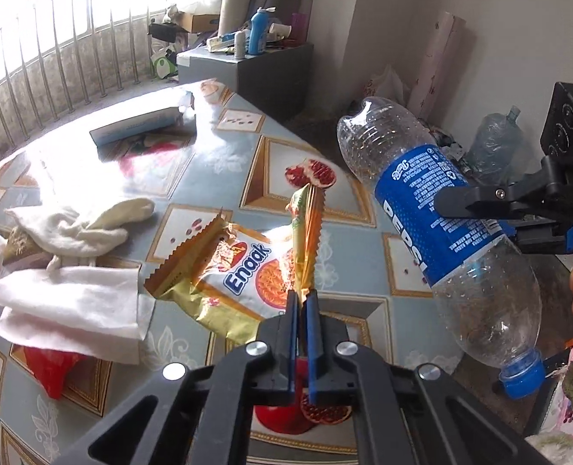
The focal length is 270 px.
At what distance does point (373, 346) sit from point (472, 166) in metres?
1.42

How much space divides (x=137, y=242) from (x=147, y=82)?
206.0cm

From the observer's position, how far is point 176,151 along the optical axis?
11.39 inches

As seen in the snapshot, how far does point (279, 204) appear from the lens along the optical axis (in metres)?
0.25

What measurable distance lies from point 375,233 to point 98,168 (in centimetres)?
33.2

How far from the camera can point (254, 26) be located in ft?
2.39

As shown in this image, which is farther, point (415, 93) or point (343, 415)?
point (415, 93)

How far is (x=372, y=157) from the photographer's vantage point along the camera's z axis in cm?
17.5

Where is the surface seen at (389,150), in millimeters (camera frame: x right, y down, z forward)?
(70, -57, 167)

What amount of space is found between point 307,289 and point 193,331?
9.9cm

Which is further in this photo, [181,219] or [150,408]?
[181,219]

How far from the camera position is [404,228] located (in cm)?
16.2

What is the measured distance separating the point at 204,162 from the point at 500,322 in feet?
0.99

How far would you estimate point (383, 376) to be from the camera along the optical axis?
64mm

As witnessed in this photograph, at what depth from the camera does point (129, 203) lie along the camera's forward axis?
21.3 cm

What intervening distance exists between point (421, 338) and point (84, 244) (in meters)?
0.29

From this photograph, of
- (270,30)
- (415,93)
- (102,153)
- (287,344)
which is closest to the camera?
(287,344)

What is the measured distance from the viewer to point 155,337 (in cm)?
16.1

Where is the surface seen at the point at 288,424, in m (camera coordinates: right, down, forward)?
(-0.001, 0.115, 0.128)

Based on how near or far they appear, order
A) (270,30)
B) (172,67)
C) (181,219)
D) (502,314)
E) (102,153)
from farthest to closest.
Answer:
(172,67) → (270,30) → (102,153) → (181,219) → (502,314)

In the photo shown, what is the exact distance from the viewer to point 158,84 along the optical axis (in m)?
1.57

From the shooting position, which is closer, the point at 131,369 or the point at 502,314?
the point at 502,314

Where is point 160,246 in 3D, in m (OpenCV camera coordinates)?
(-0.108, 0.012, 0.208)
